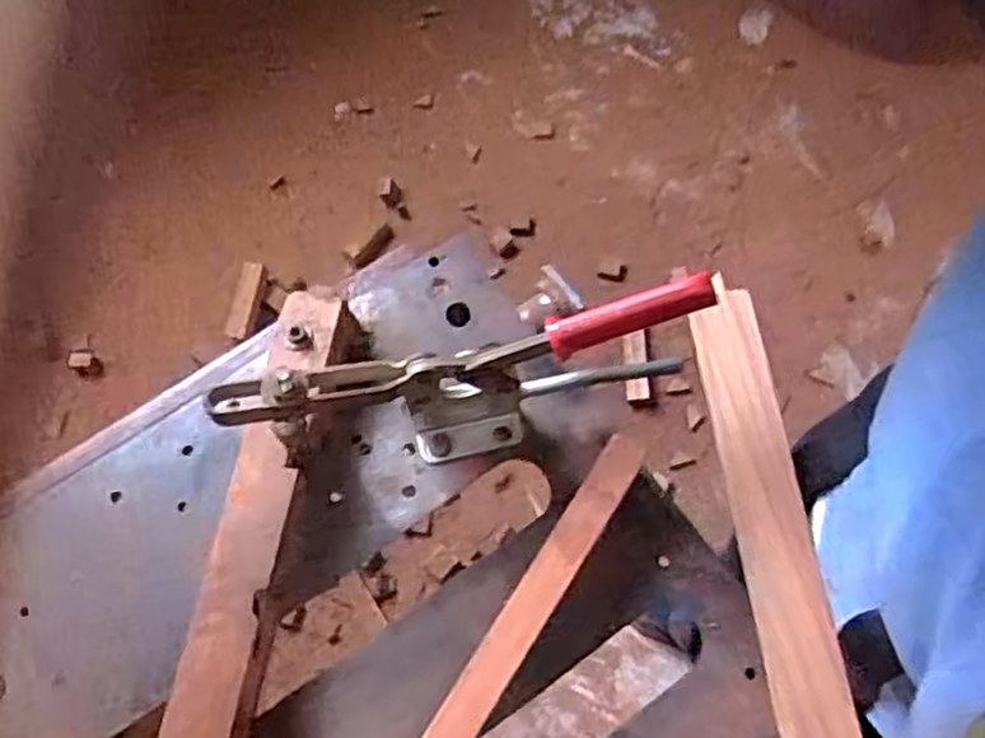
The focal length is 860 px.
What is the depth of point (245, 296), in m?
1.544
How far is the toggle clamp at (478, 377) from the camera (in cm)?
51.2
